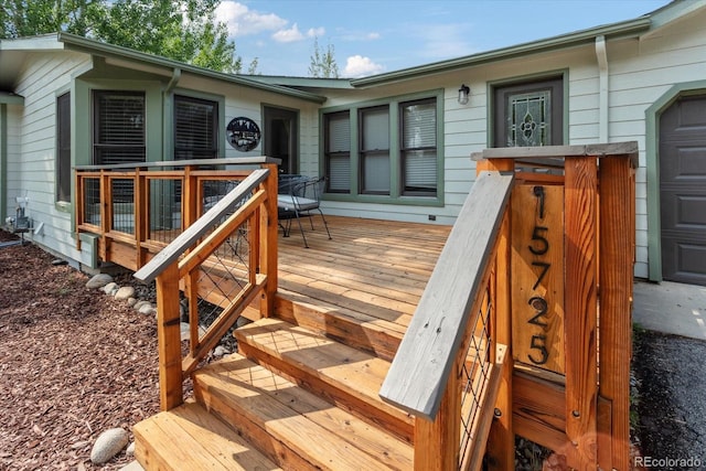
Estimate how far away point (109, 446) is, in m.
2.24
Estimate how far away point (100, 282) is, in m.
4.99
